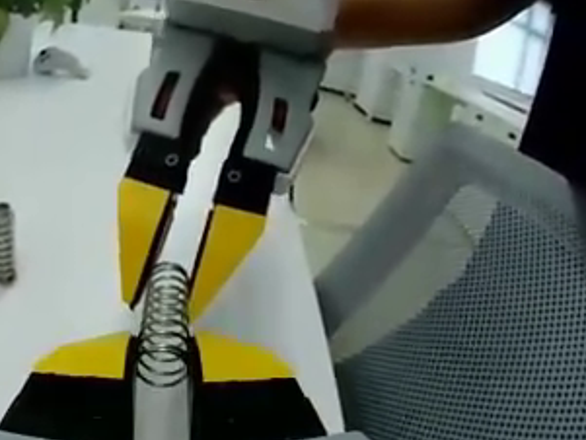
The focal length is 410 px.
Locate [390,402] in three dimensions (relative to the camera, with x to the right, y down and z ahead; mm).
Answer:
(71, 120, 251)

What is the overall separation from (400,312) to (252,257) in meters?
0.129

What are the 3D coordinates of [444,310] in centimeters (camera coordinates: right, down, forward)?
(10.4, 6.2, 25.9)

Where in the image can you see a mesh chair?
(528,380)

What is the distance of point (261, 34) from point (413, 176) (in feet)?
0.576

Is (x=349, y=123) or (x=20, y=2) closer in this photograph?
(x=20, y=2)

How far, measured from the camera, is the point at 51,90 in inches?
23.21

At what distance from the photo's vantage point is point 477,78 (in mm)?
4034

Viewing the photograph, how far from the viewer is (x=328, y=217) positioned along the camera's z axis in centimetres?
233.7

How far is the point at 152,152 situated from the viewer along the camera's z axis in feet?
0.508

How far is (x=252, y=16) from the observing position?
0.158 meters

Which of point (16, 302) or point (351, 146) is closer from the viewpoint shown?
point (16, 302)

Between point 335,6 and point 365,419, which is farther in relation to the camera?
point 365,419

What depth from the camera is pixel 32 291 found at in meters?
0.225

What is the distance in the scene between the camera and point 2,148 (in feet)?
1.209

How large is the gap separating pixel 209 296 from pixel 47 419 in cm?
8.8

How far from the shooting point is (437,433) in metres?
0.207

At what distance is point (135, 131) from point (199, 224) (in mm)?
201
